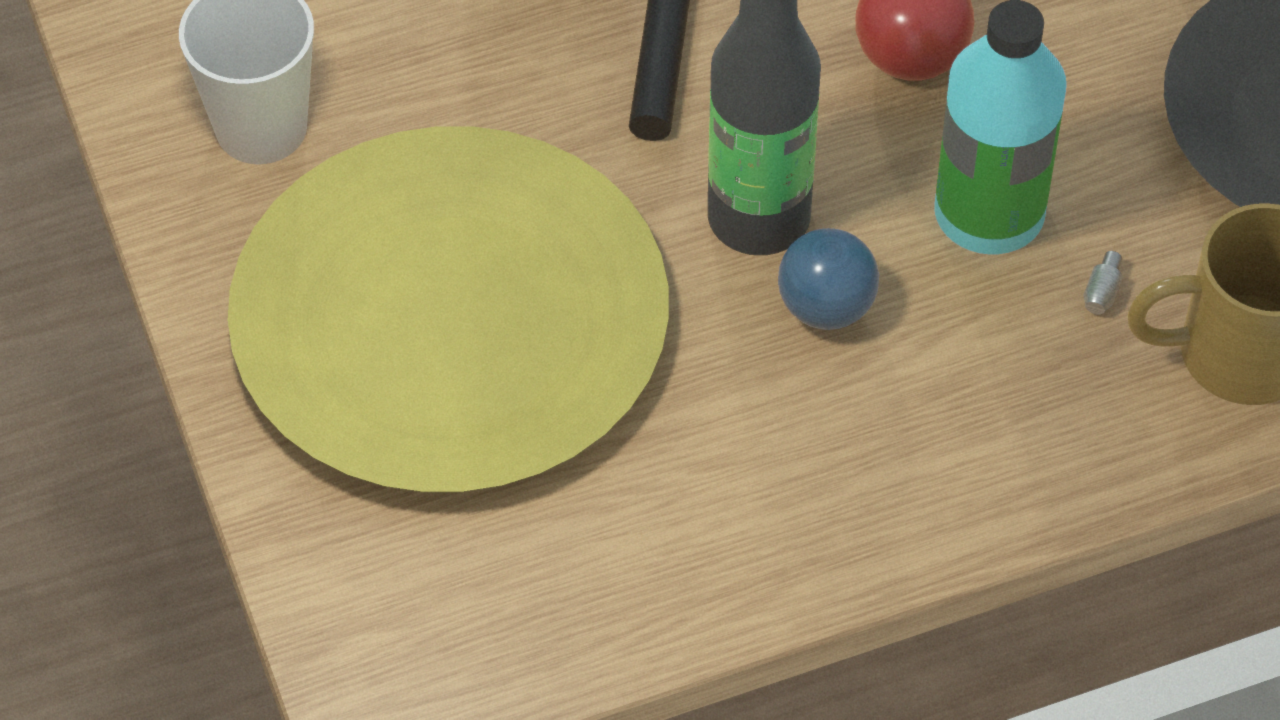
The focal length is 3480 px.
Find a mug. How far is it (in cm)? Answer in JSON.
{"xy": [1216, 322], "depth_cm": 189.5}
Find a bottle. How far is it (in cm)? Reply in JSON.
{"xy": [1000, 134], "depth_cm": 190.2}
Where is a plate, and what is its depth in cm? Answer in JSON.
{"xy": [448, 309], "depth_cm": 197.2}
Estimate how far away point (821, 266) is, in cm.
192.7
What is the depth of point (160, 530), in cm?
270.3
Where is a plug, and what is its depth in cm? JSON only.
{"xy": [1103, 283], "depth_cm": 196.5}
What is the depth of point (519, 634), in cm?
186.3
